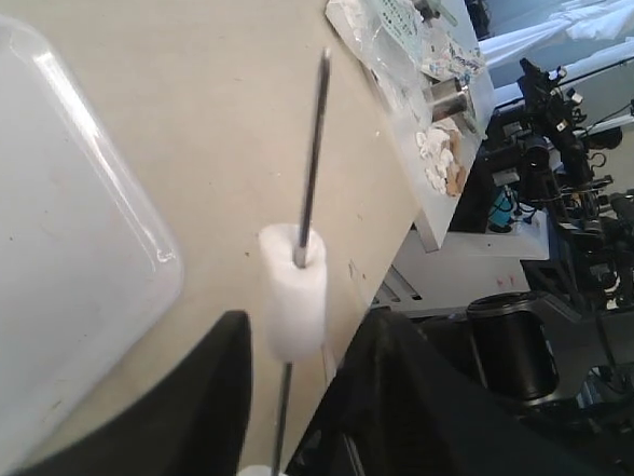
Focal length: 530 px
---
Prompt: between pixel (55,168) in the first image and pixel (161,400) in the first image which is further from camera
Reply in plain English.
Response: That's pixel (55,168) in the first image.

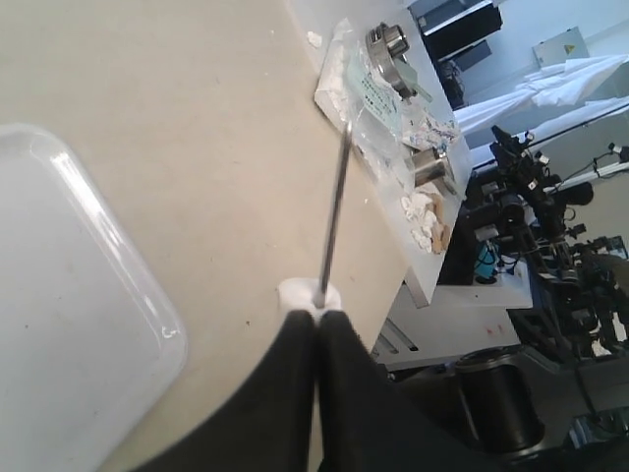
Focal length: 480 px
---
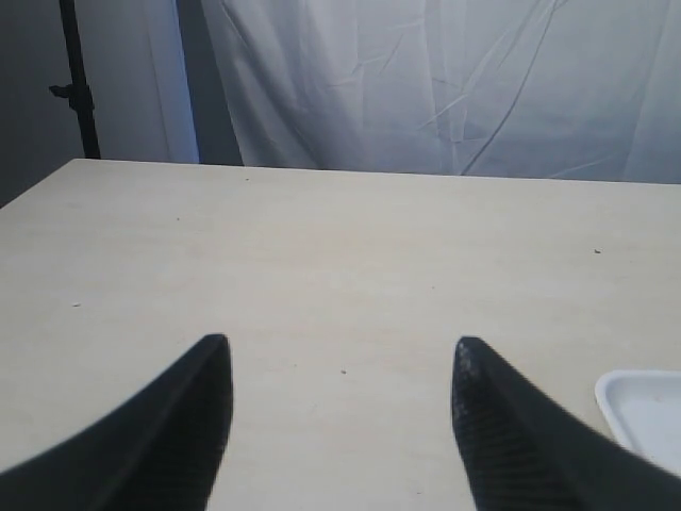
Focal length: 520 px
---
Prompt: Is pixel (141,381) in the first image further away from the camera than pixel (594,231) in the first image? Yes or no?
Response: No.

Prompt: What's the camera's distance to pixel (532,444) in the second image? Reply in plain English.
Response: Approximately 44.2 cm.

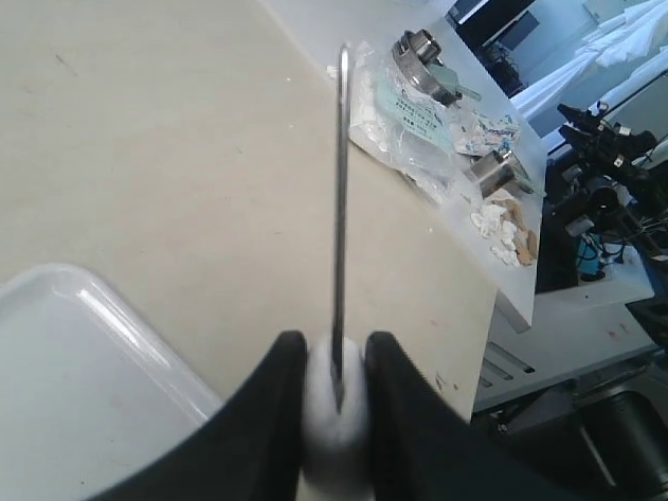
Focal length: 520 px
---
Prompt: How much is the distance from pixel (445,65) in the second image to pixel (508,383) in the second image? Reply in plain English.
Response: ~544.3 cm

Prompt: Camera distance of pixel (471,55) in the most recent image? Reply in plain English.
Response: Maybe 204.3 cm.

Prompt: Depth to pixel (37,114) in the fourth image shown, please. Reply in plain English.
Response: Approximately 39.2 cm.

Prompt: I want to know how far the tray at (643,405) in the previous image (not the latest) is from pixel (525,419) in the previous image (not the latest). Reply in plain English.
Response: It's about 32.6 cm.

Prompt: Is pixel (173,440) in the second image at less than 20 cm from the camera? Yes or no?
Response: No.

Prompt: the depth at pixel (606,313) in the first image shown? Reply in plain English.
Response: 46.1 cm.

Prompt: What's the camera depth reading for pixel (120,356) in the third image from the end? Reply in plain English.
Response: It's roughly 31.1 cm from the lens.

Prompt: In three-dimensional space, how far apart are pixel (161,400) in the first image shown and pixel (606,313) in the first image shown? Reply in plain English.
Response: I'd say 46.7 cm.

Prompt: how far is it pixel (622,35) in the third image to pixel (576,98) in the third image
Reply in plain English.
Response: I'd say 9.2 cm.

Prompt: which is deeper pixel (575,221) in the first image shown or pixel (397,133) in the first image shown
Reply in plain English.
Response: Pixel (575,221) in the first image shown.

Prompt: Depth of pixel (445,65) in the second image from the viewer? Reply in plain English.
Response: Around 542.4 cm.

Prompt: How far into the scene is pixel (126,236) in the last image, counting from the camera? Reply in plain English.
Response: Estimated at 38.6 cm.

